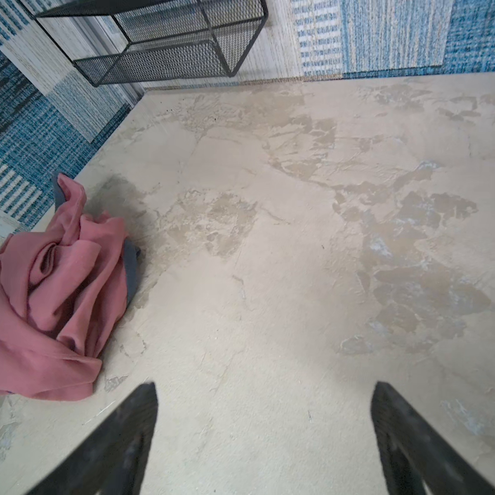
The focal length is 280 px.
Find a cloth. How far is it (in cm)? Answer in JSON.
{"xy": [54, 294], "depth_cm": 26.4}
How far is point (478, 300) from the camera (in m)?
0.213
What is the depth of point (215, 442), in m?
0.227
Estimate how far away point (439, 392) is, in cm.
19.4
